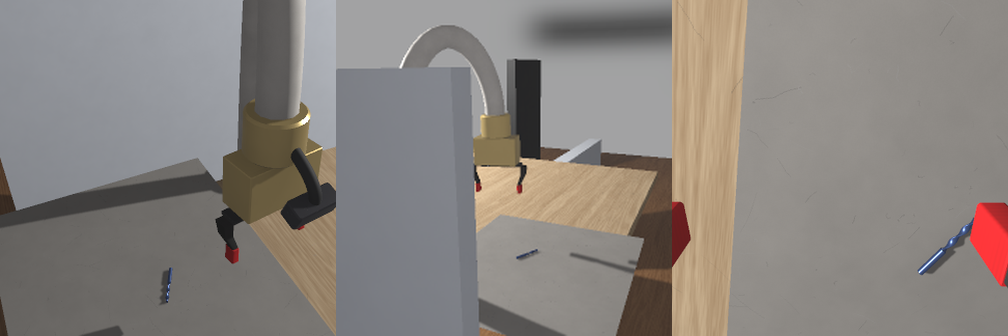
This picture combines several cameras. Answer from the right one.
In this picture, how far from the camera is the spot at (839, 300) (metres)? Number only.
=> 0.262
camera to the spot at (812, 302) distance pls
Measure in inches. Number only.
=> 10.3
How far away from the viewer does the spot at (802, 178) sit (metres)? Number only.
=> 0.219
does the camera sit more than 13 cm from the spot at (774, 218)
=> Yes
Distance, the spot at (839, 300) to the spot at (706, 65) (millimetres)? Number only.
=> 203
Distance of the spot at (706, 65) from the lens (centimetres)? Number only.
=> 18.7
